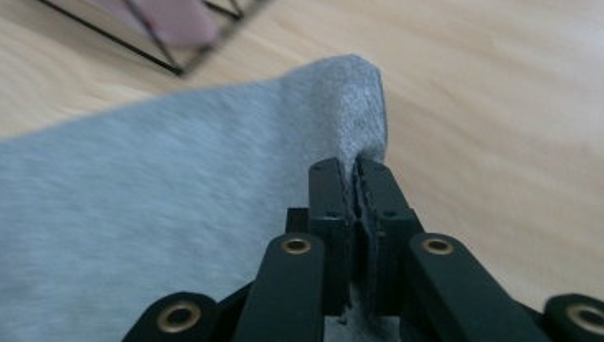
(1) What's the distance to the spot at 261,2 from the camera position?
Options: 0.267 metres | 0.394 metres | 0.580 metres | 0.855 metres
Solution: 0.267 metres
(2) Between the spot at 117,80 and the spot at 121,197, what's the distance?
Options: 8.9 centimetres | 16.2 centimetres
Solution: 8.9 centimetres
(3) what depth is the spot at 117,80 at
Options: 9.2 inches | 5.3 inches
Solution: 9.2 inches
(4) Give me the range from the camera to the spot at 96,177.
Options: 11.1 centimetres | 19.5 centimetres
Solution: 19.5 centimetres
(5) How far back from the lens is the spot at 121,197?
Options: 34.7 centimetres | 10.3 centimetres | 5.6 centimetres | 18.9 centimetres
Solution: 18.9 centimetres
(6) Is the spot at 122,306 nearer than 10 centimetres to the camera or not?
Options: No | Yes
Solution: No
